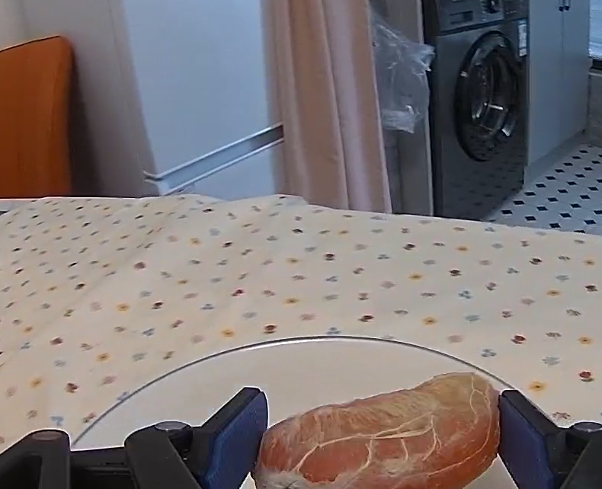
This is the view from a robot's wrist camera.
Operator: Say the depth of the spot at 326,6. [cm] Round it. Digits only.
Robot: 114
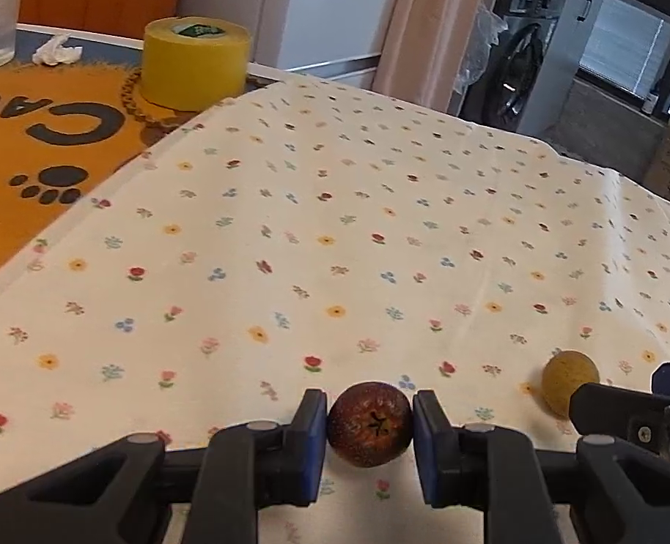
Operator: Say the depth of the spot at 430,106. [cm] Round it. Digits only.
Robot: 124
